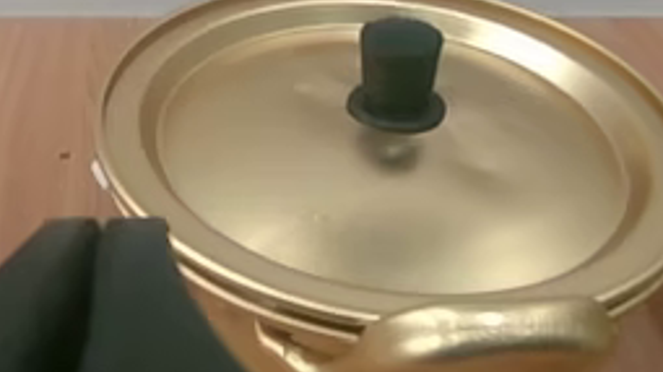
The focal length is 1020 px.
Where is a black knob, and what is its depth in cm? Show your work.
Position in the image: (396, 100)
Edge pixels: (396, 16), (396, 131)
Apparent size = 131 - 16 = 115 px
True size ≈ 3.2 cm
Depth = focal length * true size / apparent size = 1020 * 3.2 / 115 = 28.4 cm
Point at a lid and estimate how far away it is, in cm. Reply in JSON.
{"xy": [354, 152], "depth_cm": 27.8}
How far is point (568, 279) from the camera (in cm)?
23.7
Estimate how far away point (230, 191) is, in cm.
26.8
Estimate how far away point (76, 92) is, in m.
0.44
